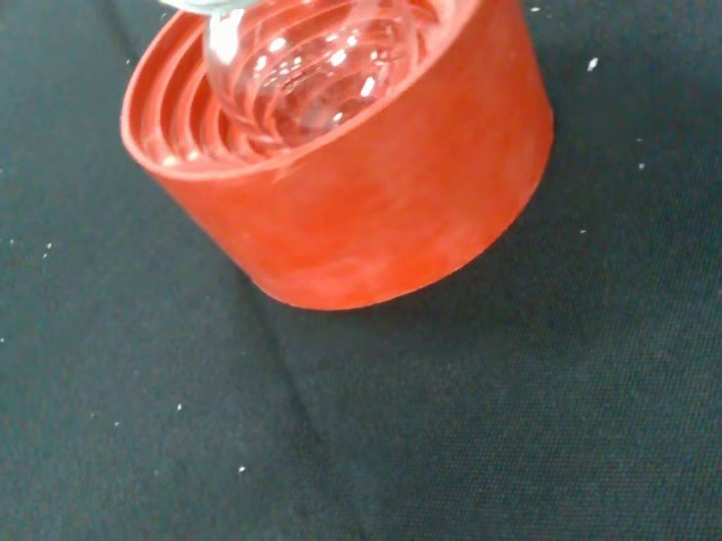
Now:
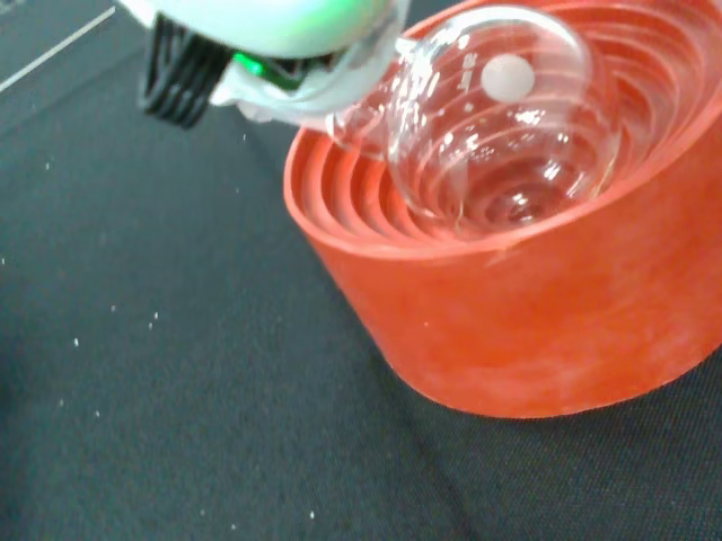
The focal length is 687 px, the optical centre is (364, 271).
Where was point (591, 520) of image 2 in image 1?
[390, 384]
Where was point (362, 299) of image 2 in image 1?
[197, 217]
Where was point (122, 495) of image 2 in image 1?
[23, 404]
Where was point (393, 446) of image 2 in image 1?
[246, 343]
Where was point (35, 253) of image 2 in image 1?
out of view
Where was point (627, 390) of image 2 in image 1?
[424, 279]
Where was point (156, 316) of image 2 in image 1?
[49, 246]
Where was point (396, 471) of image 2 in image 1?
[247, 363]
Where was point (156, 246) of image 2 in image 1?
[50, 181]
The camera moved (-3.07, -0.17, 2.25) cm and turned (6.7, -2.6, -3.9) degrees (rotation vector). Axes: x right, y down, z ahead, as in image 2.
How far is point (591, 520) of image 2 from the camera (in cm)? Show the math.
In image 1: (390, 384)
Lens distortion: small
Corrected for the turn = (390, 384) rotated by (-6.7, 2.6, 3.9) degrees = (412, 472)
Parallax in x = 412 − 591 = -179 px
Pixels from centre = 412 − 364 = 48 px
Depth = (focal length × move right − pixels from centre × move ahead) ÷ parallax = (687 × (-3.07) − 48 × 2.25) ÷ (-179) = (-2109.09 − 108) ÷ (-179) = -2217.09 ÷ (-179) = 12.4 cm
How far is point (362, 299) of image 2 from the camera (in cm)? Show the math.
In image 1: (197, 217)
Lens distortion: small
Corrected for the turn = (197, 217) rotated by (-6.7, 2.6, 3.9) degrees = (231, 288)
Parallax in x = 231 − 362 = -131 px
Pixels from centre = 231 − 364 = -133 px
Depth = (focal length × move right − pixels from centre × move ahead) ÷ parallax = (687 × (-3.07) − (-133) × 2.25) ÷ (-131) = (-2109.09 − (-299.25)) ÷ (-131) = -1809.84 ÷ (-131) = 13.8 cm
